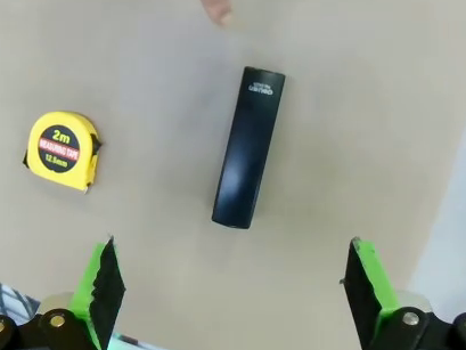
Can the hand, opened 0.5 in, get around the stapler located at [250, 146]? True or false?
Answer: false
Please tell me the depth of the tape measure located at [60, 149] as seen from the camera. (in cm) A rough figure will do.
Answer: 31 cm
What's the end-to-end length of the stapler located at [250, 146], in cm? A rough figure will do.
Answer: 11 cm
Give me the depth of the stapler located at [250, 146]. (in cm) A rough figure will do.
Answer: 28 cm
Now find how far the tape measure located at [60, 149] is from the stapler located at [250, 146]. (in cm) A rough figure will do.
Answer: 15 cm
